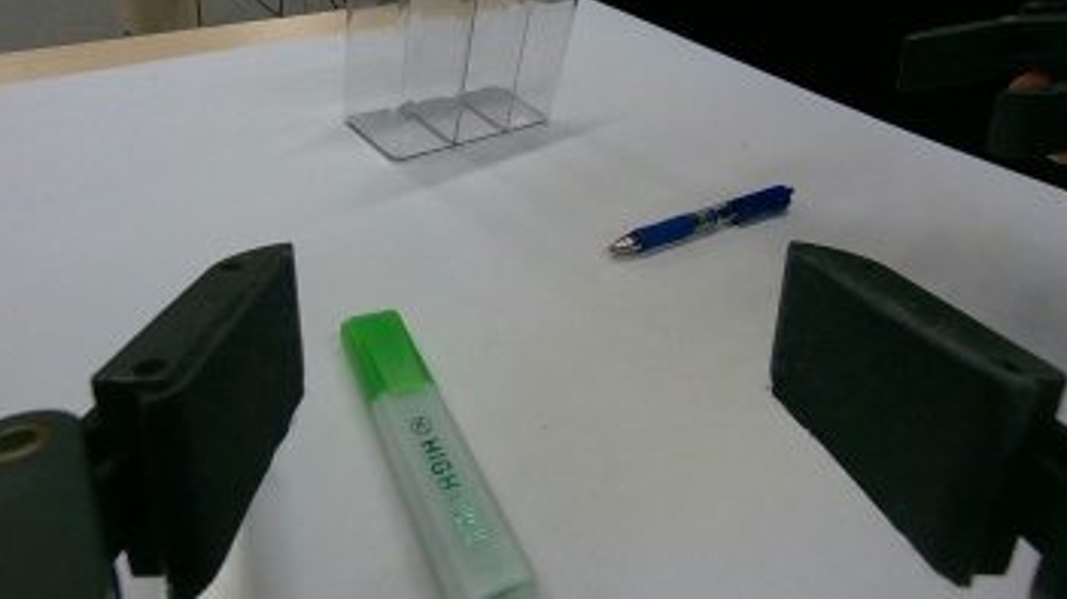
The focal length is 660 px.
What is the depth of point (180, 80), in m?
0.416
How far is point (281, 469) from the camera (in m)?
0.212
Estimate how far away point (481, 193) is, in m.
0.361
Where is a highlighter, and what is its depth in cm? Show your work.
Location: (439, 475)
Edges: (397, 480), (467, 445)
Apparent size = sqrt((467 - 397)**2 + (480 - 445)**2) = 78 px
True size ~ 2.5 cm
Depth = focal length * true size / apparent size = 660 * 2.5 / 78 = 21.2 cm
